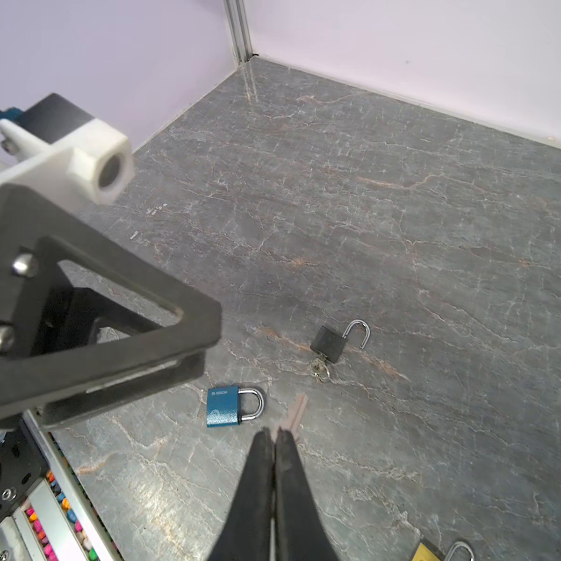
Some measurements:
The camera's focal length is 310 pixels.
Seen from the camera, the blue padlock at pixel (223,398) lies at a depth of 34.2 cm.
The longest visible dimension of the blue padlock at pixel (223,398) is 6.2 cm.
